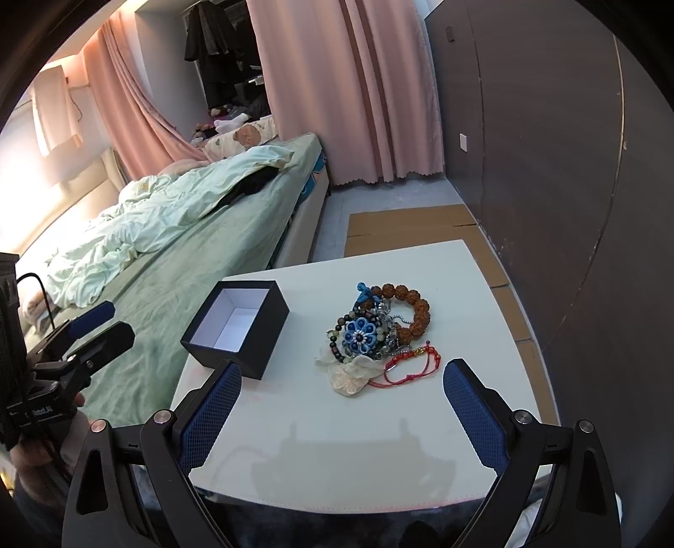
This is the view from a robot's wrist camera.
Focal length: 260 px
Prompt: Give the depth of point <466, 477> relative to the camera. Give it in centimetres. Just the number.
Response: 16.3

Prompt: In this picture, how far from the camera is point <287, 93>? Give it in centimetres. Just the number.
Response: 125.8

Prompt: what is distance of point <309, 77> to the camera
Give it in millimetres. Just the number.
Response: 1154

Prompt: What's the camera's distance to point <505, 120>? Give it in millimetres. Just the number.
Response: 612

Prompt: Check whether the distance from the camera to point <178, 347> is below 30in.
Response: yes

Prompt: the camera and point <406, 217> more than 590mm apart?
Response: yes

